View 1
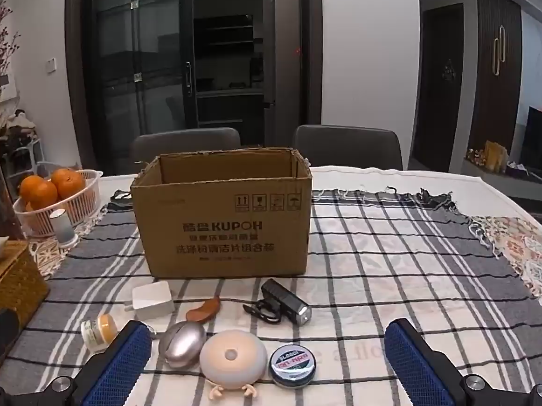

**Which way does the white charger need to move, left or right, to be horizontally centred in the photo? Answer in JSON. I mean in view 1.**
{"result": "right"}

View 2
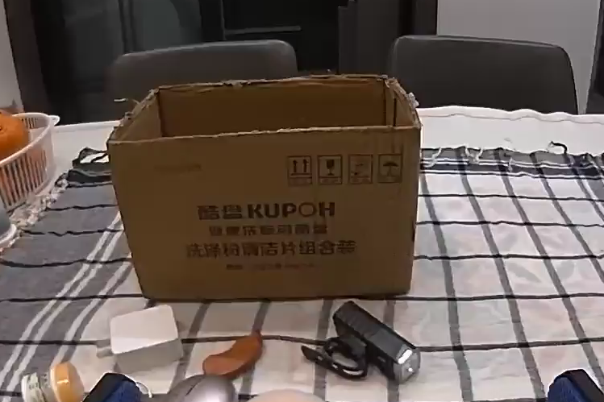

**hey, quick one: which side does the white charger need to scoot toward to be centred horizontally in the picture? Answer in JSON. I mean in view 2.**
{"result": "right"}

